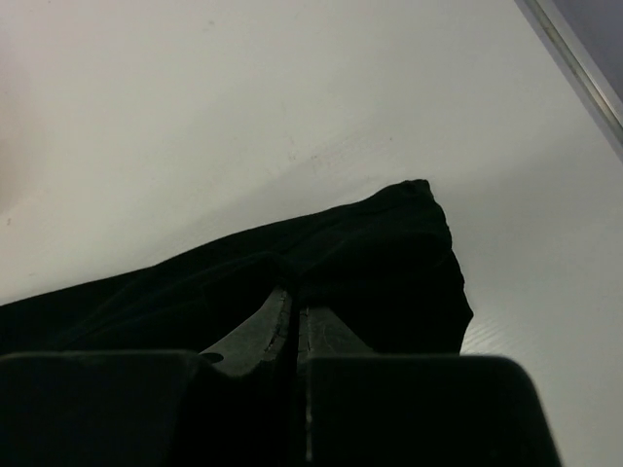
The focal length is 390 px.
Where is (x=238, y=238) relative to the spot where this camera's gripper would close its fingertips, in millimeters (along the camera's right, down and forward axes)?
(-54, -17, 156)

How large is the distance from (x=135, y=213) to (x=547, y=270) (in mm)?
326

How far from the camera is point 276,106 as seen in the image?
313 millimetres

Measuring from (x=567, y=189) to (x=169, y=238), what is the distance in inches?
12.26

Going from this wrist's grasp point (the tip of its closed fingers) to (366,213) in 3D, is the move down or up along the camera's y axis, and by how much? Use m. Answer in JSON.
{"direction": "up", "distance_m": 0.037}

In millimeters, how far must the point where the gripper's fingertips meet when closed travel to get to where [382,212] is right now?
157

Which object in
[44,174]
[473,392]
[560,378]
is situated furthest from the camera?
[44,174]

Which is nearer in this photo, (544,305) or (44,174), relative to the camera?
(544,305)

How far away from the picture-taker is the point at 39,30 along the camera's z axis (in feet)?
1.110

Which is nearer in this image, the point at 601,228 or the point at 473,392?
the point at 473,392

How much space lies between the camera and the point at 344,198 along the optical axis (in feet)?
0.991

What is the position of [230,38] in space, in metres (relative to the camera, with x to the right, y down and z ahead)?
(-0.070, -0.167, 0.322)

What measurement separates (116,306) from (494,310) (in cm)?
29.2

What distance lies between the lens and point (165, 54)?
1.069 feet

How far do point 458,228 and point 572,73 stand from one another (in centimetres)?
15.3

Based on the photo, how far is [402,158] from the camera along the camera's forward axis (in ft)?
0.987

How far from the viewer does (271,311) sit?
0.106 metres

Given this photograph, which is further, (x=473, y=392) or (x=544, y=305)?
(x=544, y=305)

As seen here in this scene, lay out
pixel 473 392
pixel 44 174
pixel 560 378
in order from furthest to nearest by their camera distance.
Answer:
1. pixel 44 174
2. pixel 560 378
3. pixel 473 392

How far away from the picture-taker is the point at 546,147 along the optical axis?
29.1 centimetres

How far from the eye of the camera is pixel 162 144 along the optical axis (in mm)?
320

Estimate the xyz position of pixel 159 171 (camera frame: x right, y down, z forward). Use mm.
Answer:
(-128, -54, 318)

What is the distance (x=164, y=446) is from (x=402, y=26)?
346 millimetres

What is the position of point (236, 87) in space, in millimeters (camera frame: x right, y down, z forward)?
(-64, -124, 318)

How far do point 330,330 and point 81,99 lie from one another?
34.4 cm

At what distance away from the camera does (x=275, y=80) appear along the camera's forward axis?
0.315 meters

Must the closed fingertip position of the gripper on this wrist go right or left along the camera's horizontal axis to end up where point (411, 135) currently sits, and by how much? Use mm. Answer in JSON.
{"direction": "right", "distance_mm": 82}
